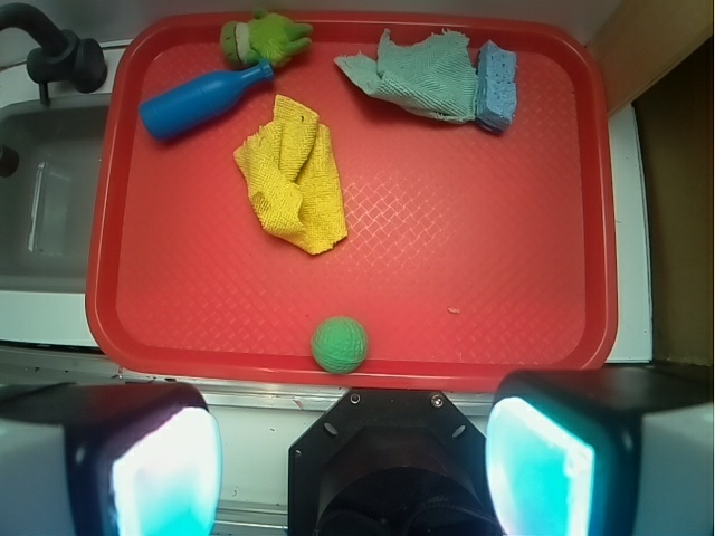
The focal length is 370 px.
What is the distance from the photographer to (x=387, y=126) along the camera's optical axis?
0.30 metres

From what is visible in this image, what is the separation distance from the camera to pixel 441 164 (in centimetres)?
29.6

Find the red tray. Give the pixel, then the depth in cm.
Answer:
(469,257), 28.8 cm

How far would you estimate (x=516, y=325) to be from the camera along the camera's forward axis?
282 mm

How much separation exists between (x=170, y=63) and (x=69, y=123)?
0.11 m

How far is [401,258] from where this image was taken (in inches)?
11.38

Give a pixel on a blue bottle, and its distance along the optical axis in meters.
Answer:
(201,99), 0.289 meters

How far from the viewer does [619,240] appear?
29.0 cm

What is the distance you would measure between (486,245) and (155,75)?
1.049 feet

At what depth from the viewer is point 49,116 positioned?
32.1 cm

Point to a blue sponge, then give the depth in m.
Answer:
[497, 86], 0.281 m

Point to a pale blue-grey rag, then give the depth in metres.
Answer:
(418, 75), 0.283 metres

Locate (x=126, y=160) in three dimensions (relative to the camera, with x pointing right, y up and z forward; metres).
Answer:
(-0.180, 0.096, 0.303)

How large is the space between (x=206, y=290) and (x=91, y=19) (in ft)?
0.88

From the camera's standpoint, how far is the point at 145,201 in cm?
30.1

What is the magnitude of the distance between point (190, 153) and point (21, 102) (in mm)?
199

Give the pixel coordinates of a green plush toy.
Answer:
(263,39)

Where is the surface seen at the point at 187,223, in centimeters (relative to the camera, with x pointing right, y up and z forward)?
(-12.4, 4.0, 29.7)

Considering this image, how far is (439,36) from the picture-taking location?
0.953 feet

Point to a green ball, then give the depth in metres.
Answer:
(339, 343), 0.257 metres
